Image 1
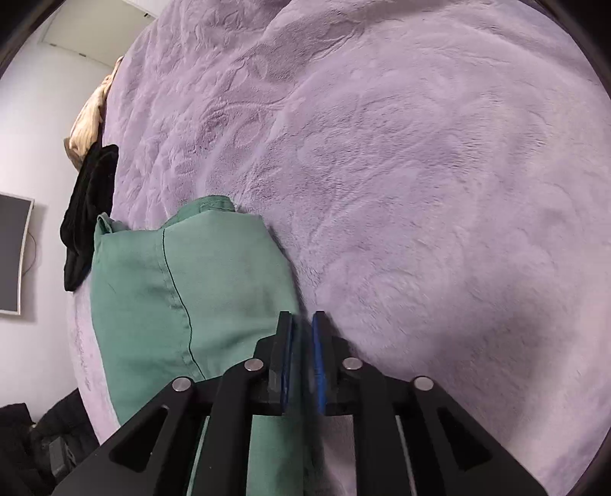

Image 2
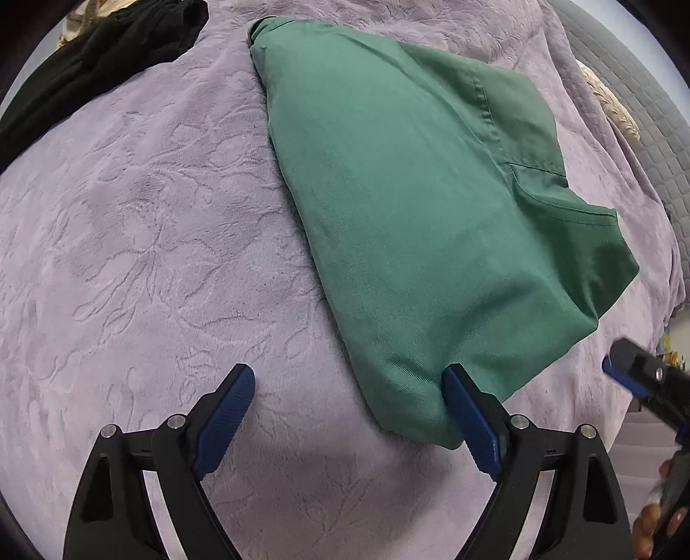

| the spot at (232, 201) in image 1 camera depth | 16 cm |
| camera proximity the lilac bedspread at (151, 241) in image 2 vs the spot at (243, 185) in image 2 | the lilac bedspread at (151, 241) in image 2 |
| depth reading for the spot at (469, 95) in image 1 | 8 cm |
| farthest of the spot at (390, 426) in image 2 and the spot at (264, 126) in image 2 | the spot at (264, 126) in image 2 |
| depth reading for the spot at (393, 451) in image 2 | 11 cm |
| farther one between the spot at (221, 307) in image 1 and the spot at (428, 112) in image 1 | the spot at (221, 307) in image 1 |
